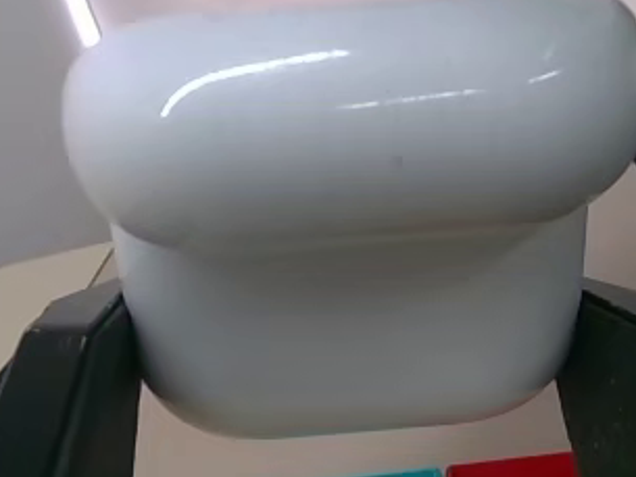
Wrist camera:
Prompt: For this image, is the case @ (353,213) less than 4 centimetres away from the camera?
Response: no

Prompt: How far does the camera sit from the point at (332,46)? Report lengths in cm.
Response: 7.1

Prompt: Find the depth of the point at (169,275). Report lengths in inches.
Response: 3.3

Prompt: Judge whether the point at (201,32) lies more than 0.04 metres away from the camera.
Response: yes

